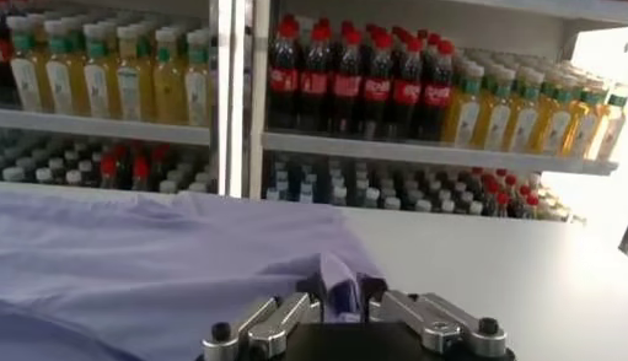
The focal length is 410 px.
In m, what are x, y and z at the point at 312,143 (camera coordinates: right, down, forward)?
(-0.002, -0.084, 0.937)

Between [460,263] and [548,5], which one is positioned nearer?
[460,263]

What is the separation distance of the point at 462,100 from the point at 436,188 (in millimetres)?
277

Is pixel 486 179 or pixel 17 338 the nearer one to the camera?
pixel 17 338

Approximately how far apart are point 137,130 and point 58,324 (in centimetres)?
73.1

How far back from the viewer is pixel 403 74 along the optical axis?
2.998 ft

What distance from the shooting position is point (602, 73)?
1.102 m

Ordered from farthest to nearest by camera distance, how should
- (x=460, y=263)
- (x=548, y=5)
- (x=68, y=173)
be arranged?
(x=68, y=173) > (x=548, y=5) > (x=460, y=263)

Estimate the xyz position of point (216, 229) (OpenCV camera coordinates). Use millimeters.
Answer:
(-89, 45, 378)

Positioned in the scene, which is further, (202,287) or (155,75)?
(155,75)

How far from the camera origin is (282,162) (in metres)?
1.173

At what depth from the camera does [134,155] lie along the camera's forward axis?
1087 mm

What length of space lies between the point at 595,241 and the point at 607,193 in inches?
31.86

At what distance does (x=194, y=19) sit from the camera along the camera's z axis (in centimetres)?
118.3

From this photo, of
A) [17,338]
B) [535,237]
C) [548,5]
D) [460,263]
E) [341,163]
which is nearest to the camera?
[17,338]

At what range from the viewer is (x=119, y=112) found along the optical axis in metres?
0.941

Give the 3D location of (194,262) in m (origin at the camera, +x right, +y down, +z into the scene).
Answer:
(-0.095, 0.066, 0.328)

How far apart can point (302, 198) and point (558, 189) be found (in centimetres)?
79.8

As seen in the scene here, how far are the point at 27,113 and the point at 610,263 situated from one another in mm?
1073

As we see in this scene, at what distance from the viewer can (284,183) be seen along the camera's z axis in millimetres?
1062

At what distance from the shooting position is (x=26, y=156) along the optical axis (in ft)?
3.614

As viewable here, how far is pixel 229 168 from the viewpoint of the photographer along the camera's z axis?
2.781 feet

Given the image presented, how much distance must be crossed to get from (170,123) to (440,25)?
81.2 centimetres
